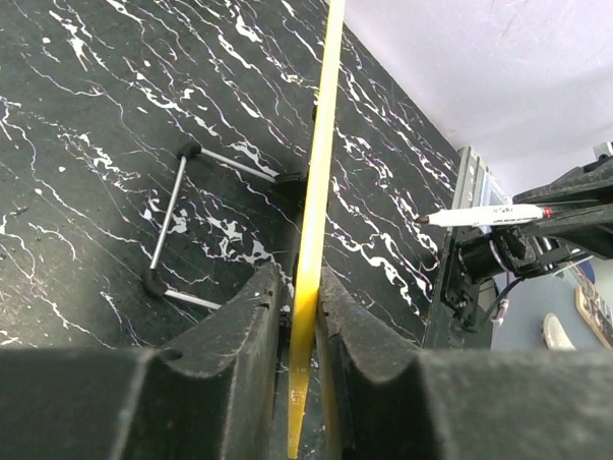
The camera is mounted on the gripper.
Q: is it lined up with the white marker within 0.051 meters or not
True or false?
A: false
